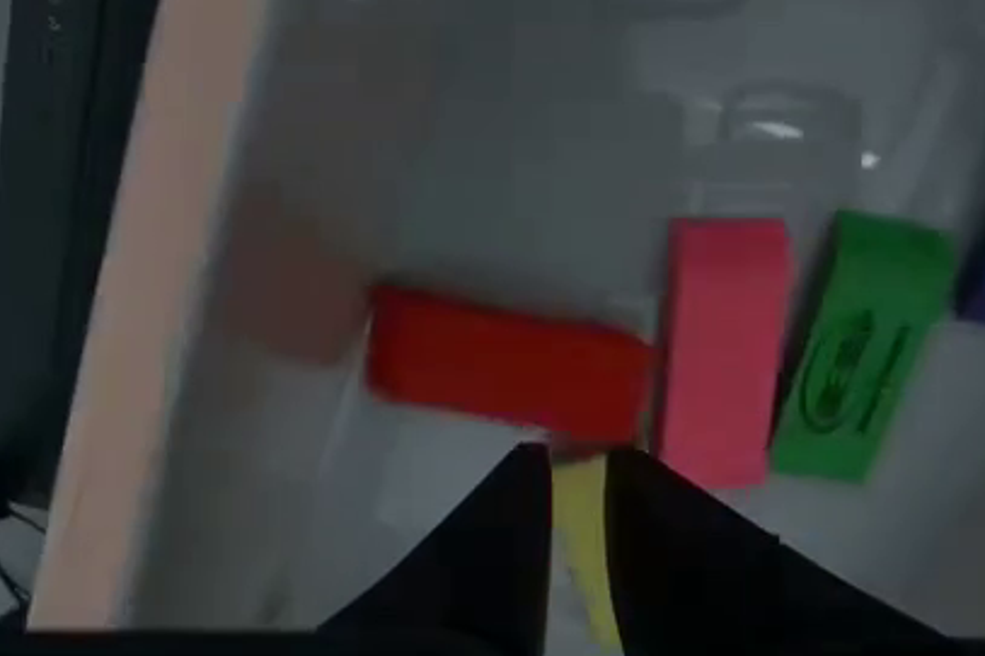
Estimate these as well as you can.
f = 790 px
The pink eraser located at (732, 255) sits 12 centimetres from the camera.
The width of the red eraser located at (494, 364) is 2 centimetres.
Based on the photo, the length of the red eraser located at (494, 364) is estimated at 5 centimetres.
